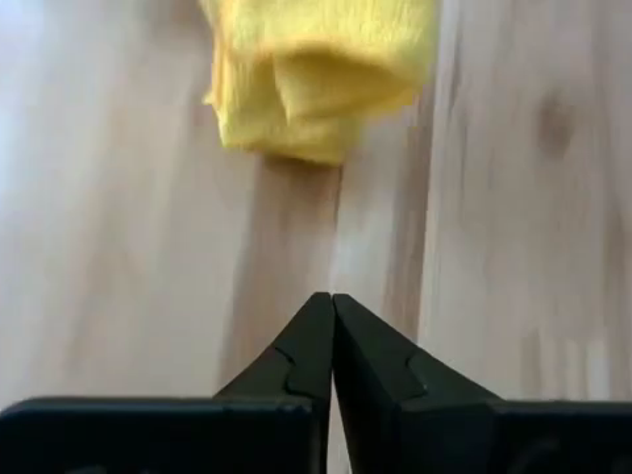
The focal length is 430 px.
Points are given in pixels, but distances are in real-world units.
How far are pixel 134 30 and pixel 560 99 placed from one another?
0.780 feet

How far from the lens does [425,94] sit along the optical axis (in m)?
0.232

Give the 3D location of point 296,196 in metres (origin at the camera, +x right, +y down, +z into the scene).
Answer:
(-0.010, -0.020, 0.215)

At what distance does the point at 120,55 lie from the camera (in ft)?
0.760

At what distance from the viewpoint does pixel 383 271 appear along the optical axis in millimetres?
207

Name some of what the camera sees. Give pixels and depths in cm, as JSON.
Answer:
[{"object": "towel", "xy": [315, 74], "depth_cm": 15.9}]

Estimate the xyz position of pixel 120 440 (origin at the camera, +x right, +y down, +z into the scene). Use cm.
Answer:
(-1.7, 1.7, 3.5)

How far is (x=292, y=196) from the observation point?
0.704 feet

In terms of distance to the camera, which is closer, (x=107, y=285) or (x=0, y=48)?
(x=107, y=285)

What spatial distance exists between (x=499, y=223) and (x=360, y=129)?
84mm

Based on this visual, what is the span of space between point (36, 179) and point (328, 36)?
164 millimetres

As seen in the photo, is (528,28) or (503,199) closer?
(503,199)

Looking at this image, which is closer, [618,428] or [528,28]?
[618,428]

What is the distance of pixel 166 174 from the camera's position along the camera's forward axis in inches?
8.44

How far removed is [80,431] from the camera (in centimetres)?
3.5

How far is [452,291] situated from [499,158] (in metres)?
0.075

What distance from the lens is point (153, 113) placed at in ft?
0.732

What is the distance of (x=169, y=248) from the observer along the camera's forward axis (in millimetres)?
205
